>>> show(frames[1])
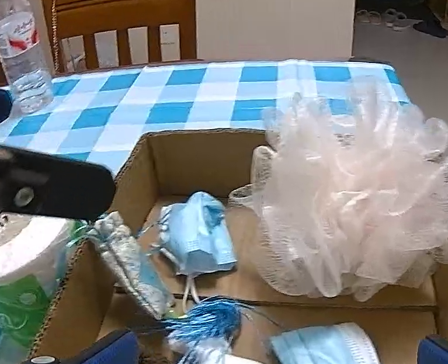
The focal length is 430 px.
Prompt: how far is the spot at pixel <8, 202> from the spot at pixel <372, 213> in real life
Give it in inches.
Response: 7.6 inches.

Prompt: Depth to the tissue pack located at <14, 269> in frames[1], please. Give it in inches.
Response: 9.7 inches.

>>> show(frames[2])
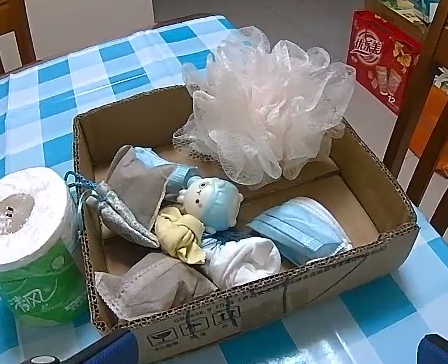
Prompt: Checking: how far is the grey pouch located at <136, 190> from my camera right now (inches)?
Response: 15.0 inches.

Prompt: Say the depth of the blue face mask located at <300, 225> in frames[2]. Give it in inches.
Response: 14.0 inches.

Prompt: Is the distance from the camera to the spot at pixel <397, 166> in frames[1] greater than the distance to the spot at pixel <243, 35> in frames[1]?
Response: No.

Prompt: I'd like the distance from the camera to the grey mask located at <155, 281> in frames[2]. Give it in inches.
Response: 12.2 inches.

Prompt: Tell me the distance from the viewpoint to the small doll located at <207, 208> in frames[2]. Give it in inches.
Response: 14.5 inches.

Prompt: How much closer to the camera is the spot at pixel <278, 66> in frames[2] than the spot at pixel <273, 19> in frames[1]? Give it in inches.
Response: 67.4 inches.

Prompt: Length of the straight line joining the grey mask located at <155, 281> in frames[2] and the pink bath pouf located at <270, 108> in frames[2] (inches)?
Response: 6.9 inches.

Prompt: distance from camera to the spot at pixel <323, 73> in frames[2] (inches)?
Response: 14.5 inches.

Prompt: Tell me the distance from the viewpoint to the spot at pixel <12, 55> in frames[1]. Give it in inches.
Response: 22.7 inches.

